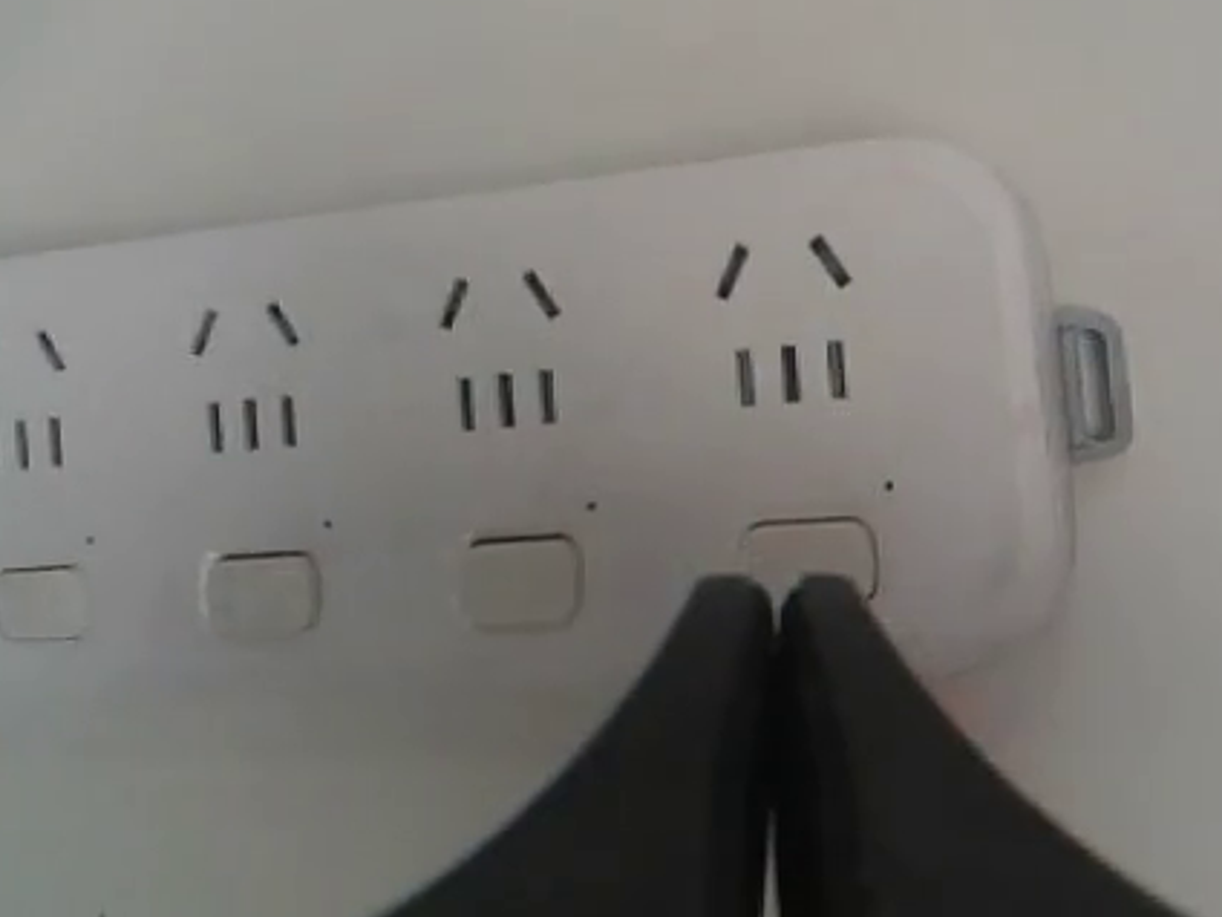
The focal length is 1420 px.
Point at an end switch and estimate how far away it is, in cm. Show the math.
Location: (831, 546)
Edge pixels: (738, 560), (877, 555)
Apparent size = sqrt((877 - 738)^2 + (560 - 555)^2) = 139 px
True size: about 1.9 cm
Depth = focal length * true size / apparent size = 1420 * 1.9 / 139 = 19.4 cm
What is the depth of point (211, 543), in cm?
21.1
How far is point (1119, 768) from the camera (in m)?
0.19
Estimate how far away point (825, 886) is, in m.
0.07
